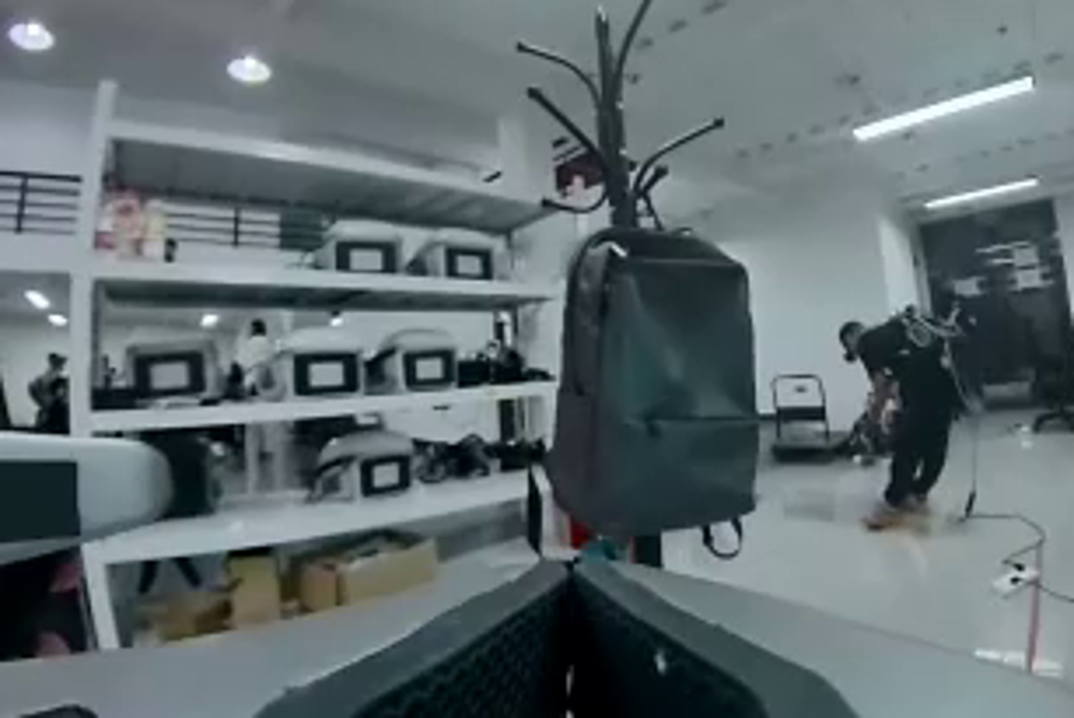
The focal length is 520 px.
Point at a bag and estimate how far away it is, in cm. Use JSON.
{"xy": [659, 432], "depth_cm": 64.5}
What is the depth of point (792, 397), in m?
4.57
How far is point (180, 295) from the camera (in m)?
1.55
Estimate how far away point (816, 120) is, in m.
3.79
